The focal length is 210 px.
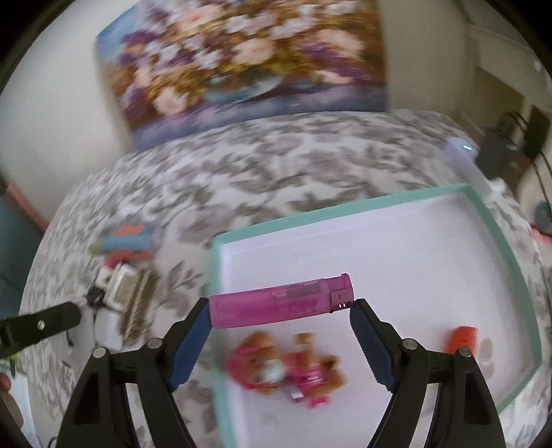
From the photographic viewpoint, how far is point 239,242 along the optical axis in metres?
0.198

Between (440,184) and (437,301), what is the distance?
0.161 metres

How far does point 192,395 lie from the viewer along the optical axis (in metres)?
0.139

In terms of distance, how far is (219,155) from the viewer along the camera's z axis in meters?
0.315

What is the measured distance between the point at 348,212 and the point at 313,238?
0.041 meters

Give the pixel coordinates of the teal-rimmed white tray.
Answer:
[500,241]

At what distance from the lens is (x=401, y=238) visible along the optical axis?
18.0cm

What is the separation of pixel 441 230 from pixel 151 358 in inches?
9.92

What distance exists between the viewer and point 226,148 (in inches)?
12.71

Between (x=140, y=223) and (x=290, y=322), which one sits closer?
(x=290, y=322)

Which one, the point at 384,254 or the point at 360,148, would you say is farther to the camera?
the point at 360,148

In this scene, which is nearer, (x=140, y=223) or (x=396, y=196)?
(x=396, y=196)

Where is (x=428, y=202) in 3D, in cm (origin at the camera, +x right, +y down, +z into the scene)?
(16.9, -4.6, 19.5)

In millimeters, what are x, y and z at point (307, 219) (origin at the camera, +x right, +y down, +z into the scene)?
(24, -21, 187)

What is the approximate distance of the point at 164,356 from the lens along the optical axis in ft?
0.215

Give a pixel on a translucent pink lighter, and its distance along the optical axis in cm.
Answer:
[276, 303], 10.6 cm

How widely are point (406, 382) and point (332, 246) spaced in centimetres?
14.7

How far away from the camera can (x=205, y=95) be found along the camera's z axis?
33.2 centimetres

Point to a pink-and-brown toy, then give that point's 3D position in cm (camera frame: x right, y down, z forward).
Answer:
(286, 372), at (0.4, 8.2, 11.7)

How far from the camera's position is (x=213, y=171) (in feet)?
0.958
